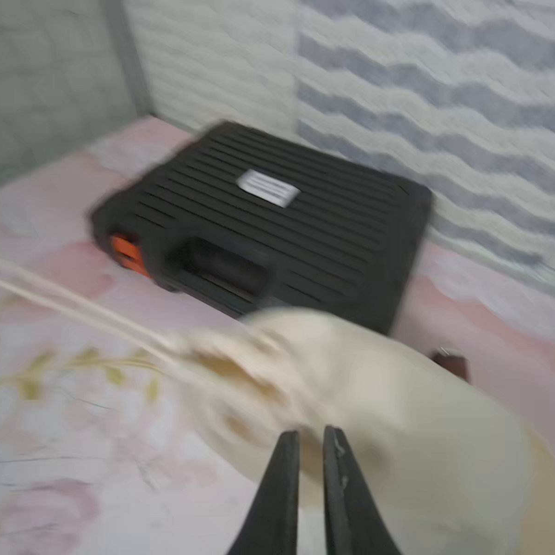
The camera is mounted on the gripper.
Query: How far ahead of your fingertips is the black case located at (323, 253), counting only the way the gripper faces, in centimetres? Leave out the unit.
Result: 24.5
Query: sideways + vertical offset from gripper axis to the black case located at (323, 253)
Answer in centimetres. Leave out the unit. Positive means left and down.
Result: -1.3, 4.5
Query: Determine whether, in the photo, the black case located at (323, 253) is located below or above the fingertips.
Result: above
